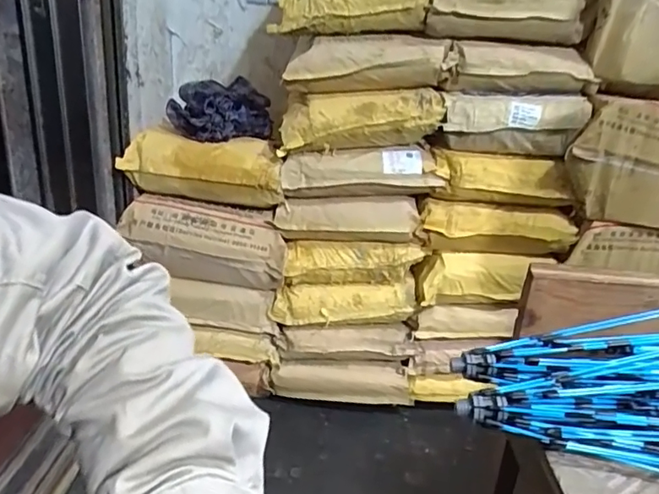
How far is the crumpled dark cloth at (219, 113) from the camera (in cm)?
151.7
